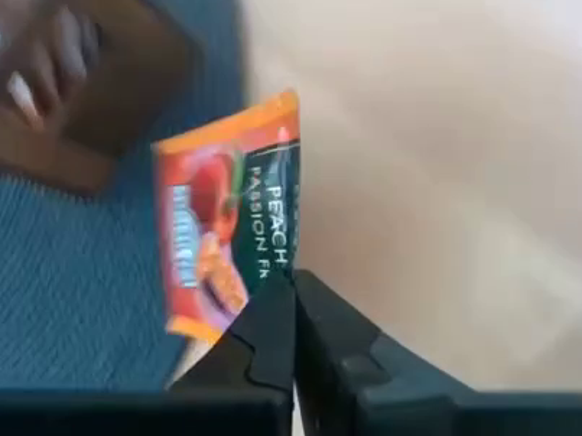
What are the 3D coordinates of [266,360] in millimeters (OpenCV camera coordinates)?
(-3, 19, 63)

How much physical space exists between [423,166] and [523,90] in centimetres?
3.3

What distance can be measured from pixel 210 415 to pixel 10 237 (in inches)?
8.37

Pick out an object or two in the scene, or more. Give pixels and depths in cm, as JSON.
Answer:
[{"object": "brown wooden tray", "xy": [67, 91], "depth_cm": 14.8}, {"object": "bare wooden counter", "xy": [485, 142], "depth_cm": 13.3}, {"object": "round dark mat", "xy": [9, 286], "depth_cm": 19.8}, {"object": "orange-red tea sachet", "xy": [224, 214], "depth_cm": 12.3}]

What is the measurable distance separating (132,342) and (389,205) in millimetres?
99

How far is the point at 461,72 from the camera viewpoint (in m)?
0.140

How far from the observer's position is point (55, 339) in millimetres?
178

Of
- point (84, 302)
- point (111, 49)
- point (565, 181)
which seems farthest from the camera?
point (84, 302)

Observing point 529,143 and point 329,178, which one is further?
point 329,178

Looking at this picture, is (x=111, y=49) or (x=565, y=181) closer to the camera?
(x=565, y=181)

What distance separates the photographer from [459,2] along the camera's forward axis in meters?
0.145

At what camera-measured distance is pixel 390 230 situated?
0.453 ft

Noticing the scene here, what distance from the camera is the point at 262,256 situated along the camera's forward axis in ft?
0.378

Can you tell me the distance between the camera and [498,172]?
0.425ft

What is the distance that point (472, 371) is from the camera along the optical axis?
12.1 cm

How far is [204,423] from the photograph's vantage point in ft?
0.113

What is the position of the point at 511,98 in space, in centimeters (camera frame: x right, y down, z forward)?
(6.0, -3.3, 13.2)

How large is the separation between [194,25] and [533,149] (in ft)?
0.439
